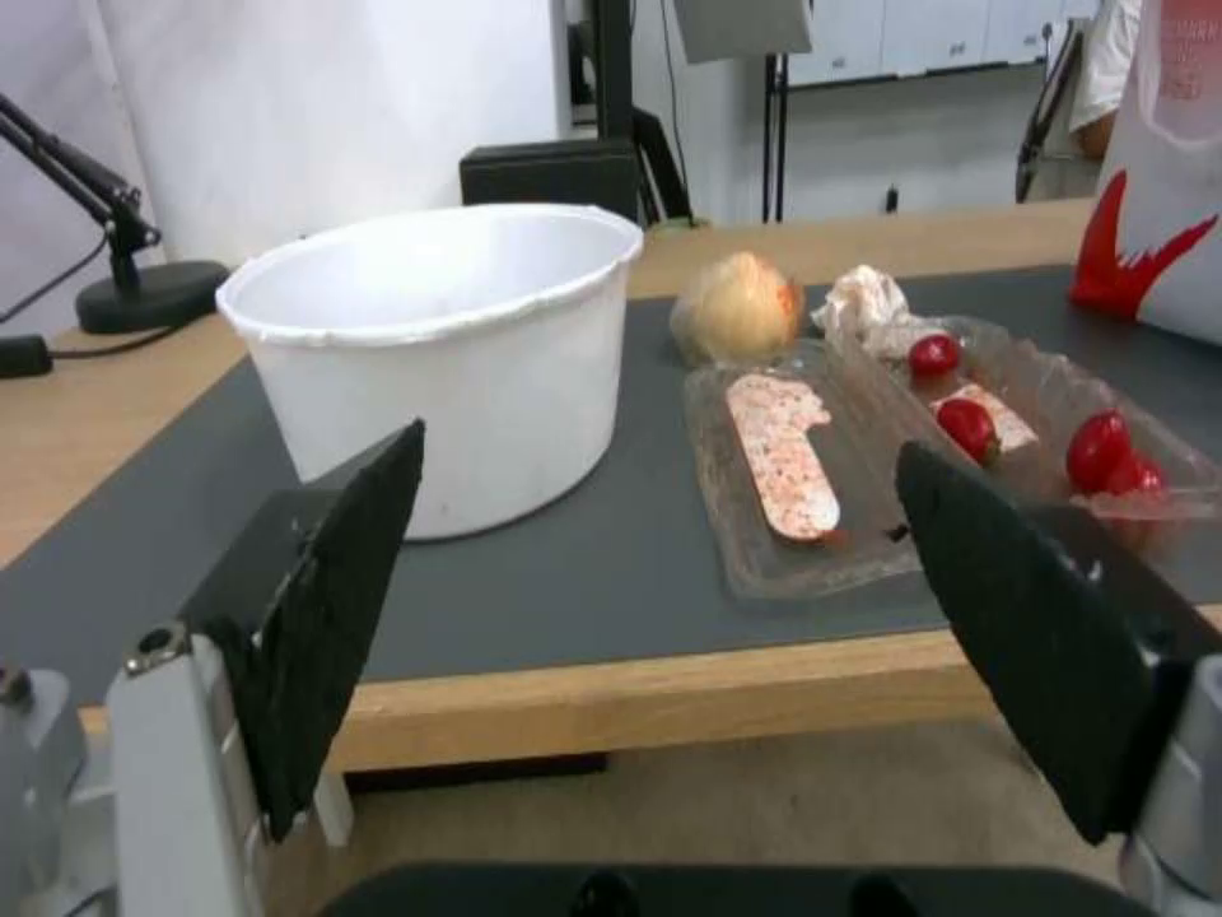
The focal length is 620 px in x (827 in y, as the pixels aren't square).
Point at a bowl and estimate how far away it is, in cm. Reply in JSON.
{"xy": [446, 355], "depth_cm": 26.6}
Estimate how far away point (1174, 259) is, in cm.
42.6
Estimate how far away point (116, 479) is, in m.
0.38
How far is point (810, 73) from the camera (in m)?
2.67
